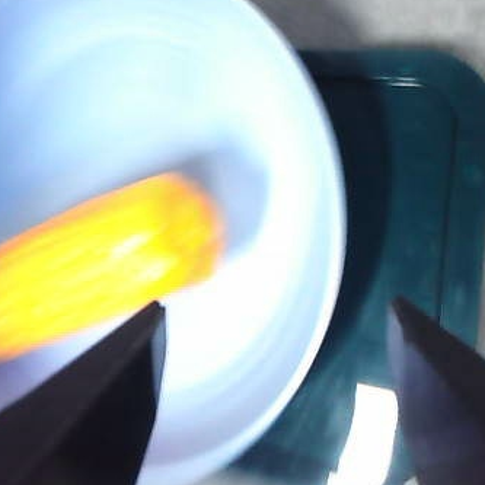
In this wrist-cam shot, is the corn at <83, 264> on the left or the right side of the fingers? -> left
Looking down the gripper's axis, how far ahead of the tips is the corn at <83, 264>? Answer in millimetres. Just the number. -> 97
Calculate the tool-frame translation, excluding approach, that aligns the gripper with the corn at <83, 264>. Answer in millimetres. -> 68 left, 44 down
